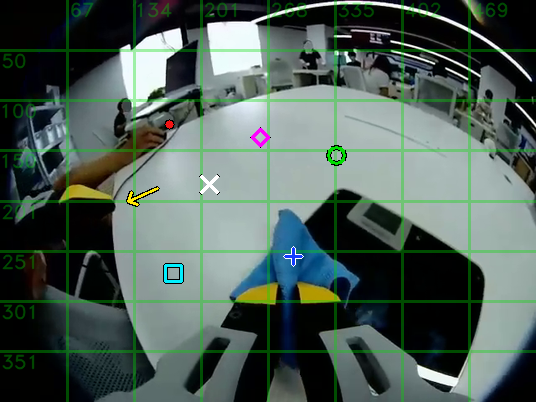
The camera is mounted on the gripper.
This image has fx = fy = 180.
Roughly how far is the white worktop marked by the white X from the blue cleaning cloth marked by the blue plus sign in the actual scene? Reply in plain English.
About 0.176 m.
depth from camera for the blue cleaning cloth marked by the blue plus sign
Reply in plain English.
It's 0.113 m away.
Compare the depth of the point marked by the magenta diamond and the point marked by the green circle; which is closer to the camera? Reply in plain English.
It looks like the point marked by the green circle is nearer.
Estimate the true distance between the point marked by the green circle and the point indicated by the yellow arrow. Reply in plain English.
Close to 0.375 m.
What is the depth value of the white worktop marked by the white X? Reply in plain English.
Roughly 0.238 m from the viewpoint.
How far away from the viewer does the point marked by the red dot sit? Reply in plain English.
The camera is 2.176 m from the point marked by the red dot.
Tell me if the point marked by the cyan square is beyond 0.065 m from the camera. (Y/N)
Y
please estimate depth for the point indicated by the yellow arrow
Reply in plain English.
It's 0.239 m away.
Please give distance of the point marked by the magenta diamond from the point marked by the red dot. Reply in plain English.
They're about 2.715 m apart.
